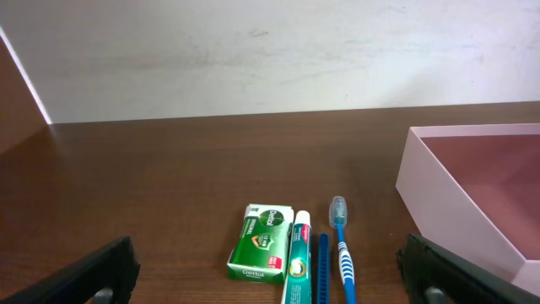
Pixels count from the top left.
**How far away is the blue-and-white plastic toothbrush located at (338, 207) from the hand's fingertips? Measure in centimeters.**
25 cm in a straight line.

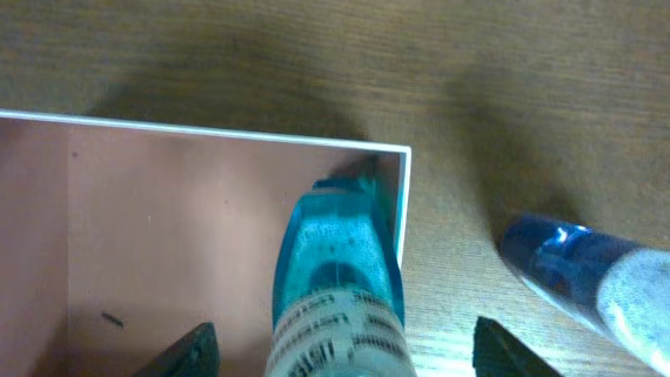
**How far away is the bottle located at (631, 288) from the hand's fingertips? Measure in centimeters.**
13 cm in a straight line.

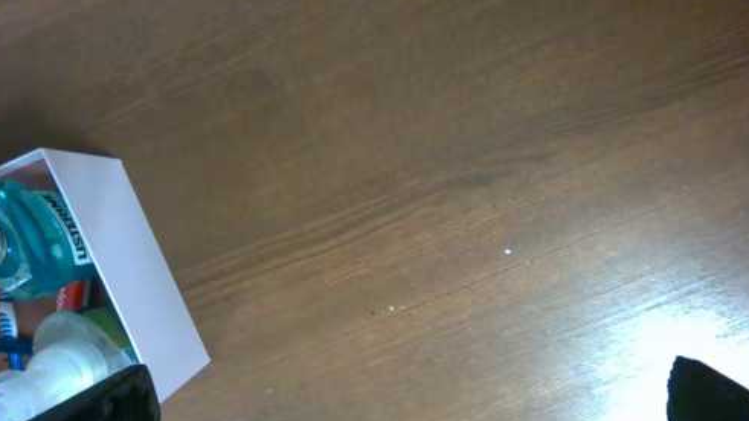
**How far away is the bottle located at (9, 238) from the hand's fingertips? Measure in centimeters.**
29 cm in a straight line.

